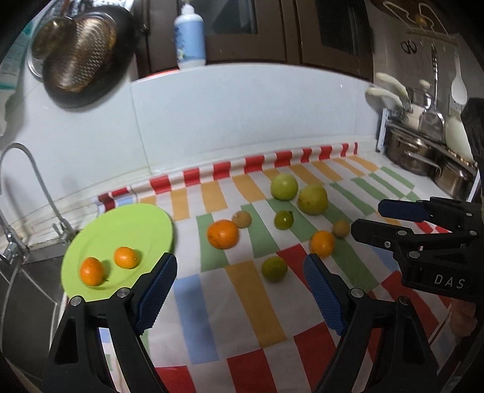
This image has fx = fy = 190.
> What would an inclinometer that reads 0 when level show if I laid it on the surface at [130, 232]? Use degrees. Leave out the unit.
4
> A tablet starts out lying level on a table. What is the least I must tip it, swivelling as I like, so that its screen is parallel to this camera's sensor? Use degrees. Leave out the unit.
56
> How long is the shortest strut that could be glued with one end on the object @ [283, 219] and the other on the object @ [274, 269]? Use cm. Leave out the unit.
6.5
